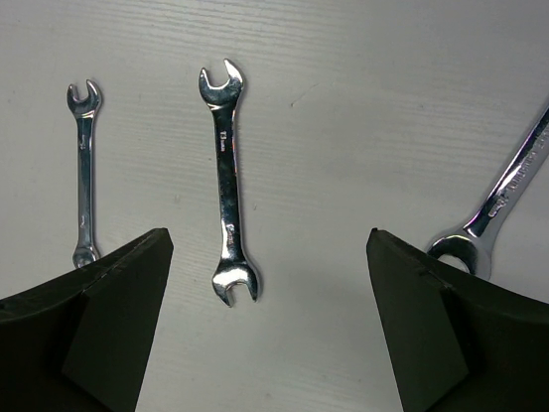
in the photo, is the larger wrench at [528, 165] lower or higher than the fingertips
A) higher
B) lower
A
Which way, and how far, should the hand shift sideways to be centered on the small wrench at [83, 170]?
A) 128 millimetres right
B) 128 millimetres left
B
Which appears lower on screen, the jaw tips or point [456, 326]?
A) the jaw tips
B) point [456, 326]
B
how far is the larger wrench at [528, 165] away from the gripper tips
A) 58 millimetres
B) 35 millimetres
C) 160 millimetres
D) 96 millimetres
C
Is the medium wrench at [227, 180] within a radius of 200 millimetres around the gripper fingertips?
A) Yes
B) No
A
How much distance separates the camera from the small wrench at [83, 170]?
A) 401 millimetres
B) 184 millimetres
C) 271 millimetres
C
